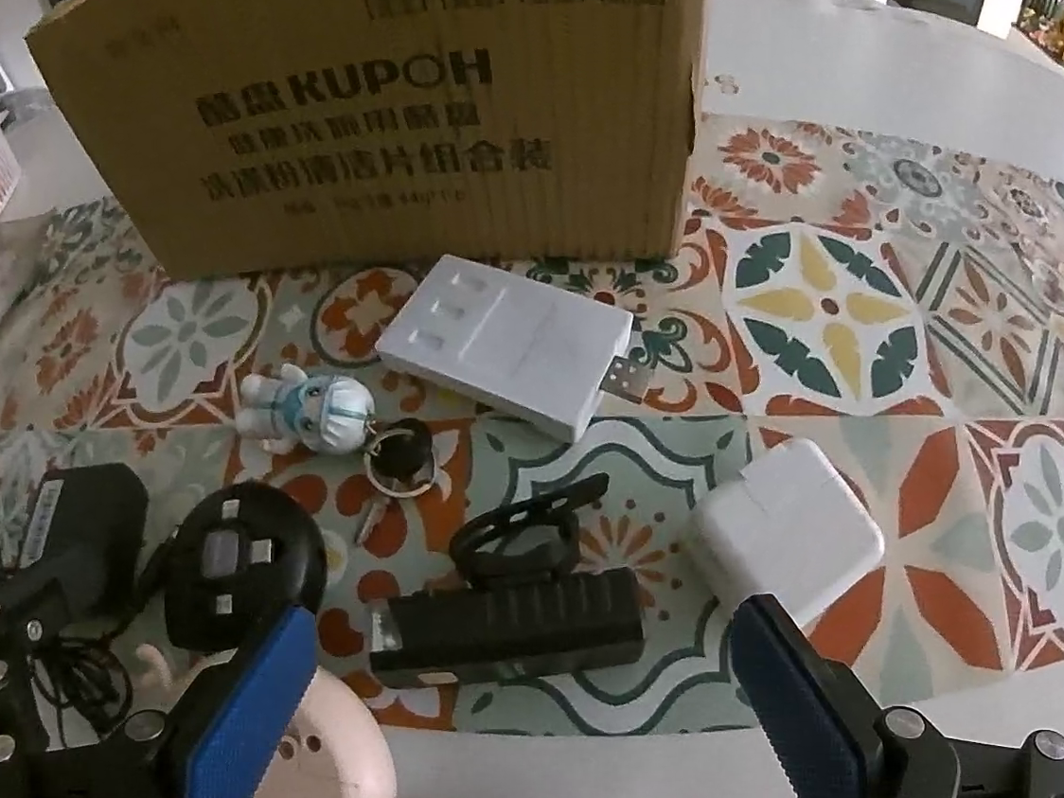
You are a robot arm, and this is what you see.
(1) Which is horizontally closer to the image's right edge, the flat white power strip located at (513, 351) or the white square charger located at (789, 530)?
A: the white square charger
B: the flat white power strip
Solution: A: the white square charger
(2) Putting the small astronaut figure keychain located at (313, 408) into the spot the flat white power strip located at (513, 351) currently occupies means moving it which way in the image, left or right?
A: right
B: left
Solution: A: right
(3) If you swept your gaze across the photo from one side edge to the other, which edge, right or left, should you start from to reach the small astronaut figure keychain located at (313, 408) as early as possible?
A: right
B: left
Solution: B: left
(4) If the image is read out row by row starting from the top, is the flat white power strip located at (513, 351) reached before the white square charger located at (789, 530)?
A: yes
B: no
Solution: A: yes
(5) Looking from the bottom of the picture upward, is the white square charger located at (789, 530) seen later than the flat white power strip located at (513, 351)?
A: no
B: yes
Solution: A: no
